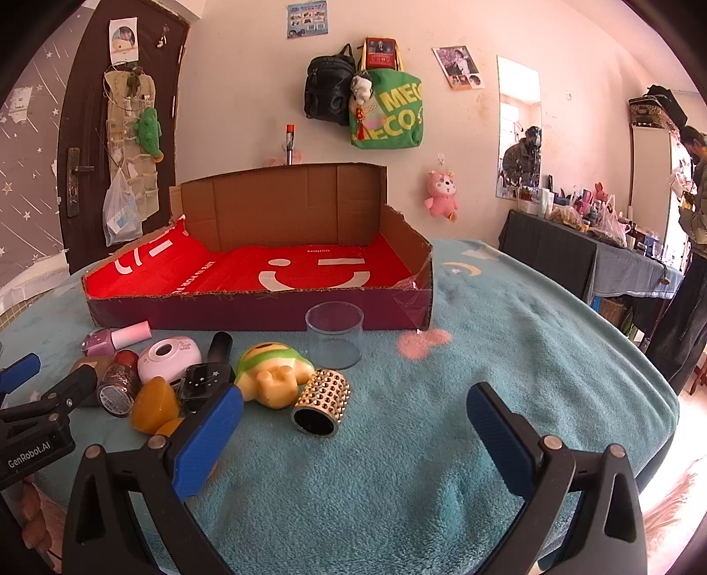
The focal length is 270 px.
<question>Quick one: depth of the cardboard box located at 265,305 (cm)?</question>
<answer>About 20.0 centimetres</answer>
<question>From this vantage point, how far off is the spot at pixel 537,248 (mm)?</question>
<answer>About 1020 millimetres</answer>
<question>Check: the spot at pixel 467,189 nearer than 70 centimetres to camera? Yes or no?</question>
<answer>No</answer>
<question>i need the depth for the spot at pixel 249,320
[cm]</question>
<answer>About 21.1 centimetres</answer>
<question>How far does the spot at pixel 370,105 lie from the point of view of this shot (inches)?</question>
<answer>About 35.2 inches</answer>
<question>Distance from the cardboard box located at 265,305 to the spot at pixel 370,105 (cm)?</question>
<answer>About 109.0 centimetres</answer>
